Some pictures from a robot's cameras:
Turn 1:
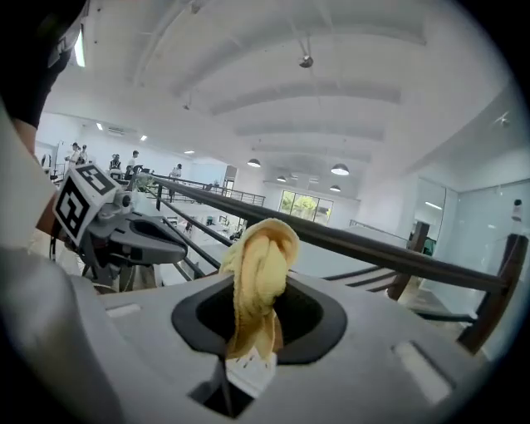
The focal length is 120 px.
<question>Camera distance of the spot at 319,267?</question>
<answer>5.7 ft</answer>
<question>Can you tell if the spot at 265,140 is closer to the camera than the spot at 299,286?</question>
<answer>no</answer>
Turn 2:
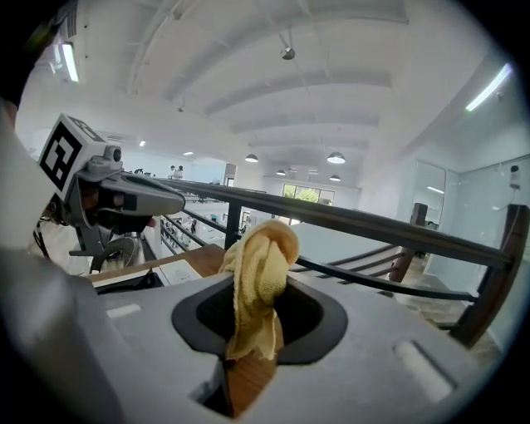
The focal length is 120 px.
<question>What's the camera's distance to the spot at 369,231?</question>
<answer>1.1 ft</answer>
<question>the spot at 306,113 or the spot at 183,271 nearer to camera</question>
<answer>the spot at 183,271</answer>
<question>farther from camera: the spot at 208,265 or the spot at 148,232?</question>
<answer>the spot at 148,232</answer>
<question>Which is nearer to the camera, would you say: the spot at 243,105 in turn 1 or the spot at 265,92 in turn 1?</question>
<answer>the spot at 265,92 in turn 1</answer>
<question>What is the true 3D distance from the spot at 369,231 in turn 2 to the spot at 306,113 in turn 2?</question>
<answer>13.7 ft</answer>
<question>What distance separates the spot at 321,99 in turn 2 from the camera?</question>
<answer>7.8 ft</answer>
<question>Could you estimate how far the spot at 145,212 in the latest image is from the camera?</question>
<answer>0.4 ft</answer>
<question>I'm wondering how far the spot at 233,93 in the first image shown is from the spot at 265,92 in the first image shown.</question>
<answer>3.0 ft</answer>
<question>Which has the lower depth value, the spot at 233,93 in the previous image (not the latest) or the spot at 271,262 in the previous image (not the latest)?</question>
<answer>the spot at 271,262 in the previous image (not the latest)</answer>
